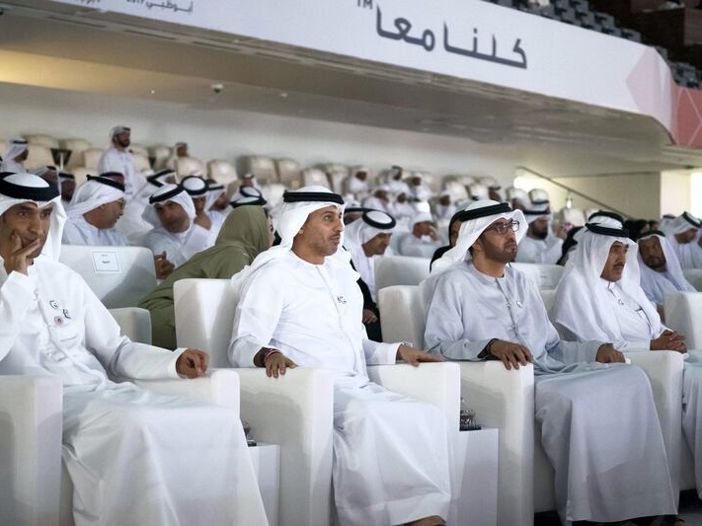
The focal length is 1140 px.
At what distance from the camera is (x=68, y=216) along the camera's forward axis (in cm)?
593

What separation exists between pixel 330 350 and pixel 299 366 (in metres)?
0.43

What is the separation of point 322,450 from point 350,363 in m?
0.56

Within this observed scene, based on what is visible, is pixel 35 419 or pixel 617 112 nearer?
pixel 35 419

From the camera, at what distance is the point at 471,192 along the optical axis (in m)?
16.7

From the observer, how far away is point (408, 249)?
30.5 ft

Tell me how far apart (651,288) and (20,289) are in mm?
4575

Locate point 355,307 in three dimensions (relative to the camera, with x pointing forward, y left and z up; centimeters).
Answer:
(413, -2, -16)

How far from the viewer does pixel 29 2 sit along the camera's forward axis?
7574 mm

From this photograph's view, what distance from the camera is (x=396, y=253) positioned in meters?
9.63

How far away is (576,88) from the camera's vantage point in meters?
11.8

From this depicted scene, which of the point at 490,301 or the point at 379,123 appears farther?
the point at 379,123

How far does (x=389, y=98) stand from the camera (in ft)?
41.5

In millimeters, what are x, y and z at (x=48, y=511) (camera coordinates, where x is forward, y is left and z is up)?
(2888, 770, -634)

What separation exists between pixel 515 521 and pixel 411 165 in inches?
527

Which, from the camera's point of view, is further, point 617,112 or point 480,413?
point 617,112

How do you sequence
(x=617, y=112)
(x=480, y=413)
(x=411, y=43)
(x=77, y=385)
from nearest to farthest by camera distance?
(x=77, y=385) → (x=480, y=413) → (x=411, y=43) → (x=617, y=112)

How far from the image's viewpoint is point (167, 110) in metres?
14.1

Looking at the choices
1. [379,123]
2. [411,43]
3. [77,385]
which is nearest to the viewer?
[77,385]

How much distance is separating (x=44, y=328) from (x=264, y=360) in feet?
2.24

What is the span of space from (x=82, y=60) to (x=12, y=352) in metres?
7.74

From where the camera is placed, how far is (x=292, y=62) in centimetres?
991

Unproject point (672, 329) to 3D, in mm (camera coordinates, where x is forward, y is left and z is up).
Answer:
(5591, -1583, -325)
